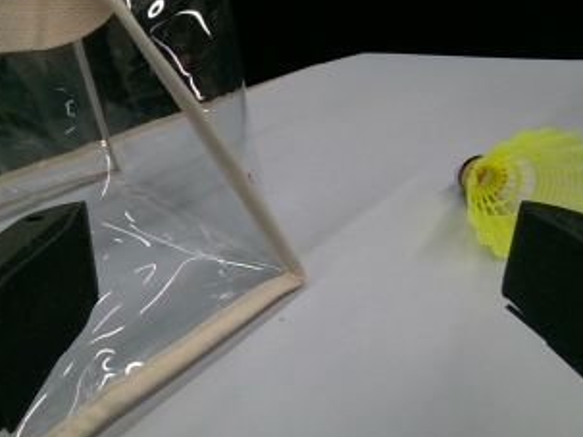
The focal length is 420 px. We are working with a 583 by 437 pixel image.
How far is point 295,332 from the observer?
189 millimetres

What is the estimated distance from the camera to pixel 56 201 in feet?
1.089

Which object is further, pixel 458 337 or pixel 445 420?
pixel 458 337

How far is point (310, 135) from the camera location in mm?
401

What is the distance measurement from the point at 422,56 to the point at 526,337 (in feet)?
1.857

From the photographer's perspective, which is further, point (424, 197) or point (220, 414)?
point (424, 197)

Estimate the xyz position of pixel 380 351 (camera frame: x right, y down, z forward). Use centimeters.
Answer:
(3.7, 5.5, 17.6)

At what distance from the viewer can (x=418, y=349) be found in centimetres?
17.5

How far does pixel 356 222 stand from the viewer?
0.863 feet

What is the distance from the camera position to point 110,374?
0.569ft

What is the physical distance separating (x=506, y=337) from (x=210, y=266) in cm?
15.0

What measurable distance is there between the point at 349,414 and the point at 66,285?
0.114 m

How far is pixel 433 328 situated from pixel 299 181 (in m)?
0.165

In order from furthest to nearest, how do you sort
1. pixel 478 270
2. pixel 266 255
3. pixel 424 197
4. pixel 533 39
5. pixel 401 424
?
pixel 533 39 → pixel 424 197 → pixel 266 255 → pixel 478 270 → pixel 401 424

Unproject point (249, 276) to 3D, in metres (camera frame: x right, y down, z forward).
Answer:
(-0.023, 0.031, 0.227)

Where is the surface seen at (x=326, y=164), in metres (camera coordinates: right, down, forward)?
(0.028, -0.044, 0.343)

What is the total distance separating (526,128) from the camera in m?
0.365

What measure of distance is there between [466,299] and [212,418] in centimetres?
12.4

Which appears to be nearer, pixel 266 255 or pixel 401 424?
pixel 401 424

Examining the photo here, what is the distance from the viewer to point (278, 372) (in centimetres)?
17.1

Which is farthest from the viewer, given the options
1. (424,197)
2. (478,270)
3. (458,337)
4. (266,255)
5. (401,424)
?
(424,197)

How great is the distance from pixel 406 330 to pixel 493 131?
9.86 inches

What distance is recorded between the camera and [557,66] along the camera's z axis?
52.3 cm
